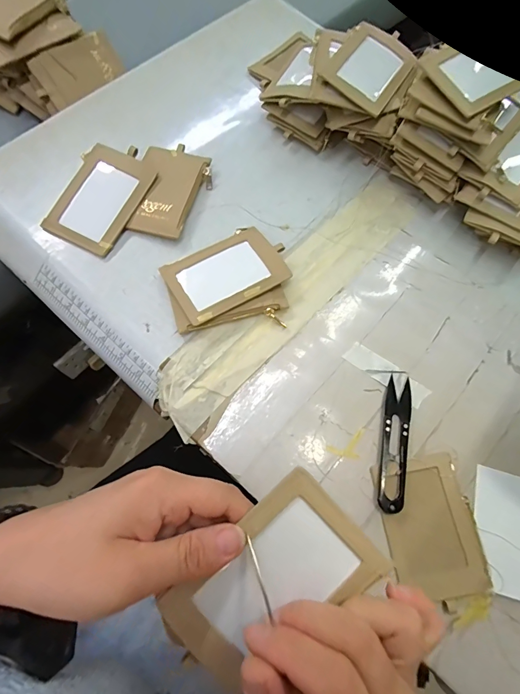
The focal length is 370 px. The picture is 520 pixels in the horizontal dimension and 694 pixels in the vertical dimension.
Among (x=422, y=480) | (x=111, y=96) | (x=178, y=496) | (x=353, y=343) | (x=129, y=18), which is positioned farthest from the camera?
(x=129, y=18)

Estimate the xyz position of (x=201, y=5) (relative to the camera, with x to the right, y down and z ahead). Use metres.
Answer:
(-0.114, -0.663, 0.713)

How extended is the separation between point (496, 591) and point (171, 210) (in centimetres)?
45.7

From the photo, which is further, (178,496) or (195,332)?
(195,332)

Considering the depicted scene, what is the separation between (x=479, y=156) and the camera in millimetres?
363

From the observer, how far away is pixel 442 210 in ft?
1.414

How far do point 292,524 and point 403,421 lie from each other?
18.6 cm

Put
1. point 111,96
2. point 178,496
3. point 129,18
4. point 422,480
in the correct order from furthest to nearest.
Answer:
point 129,18 > point 111,96 > point 422,480 > point 178,496

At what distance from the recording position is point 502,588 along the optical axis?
304 millimetres

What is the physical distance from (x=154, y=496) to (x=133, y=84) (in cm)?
48.3

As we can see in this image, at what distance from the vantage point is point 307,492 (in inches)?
7.72

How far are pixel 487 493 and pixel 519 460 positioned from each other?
47mm

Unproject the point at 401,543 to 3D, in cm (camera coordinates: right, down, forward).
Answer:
(12.0, 16.6, 31.1)

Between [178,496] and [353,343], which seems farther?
[353,343]

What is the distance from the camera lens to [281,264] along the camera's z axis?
1.203 ft

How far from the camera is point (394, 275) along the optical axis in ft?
1.290

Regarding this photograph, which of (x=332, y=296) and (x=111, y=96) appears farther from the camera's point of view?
(x=111, y=96)

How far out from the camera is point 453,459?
337mm

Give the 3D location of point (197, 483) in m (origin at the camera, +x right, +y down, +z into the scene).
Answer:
(-0.034, 0.075, 0.201)

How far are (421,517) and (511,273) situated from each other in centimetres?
28.6

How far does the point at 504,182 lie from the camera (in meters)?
0.369

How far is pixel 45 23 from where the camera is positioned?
428mm

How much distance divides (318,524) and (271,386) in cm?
16.4
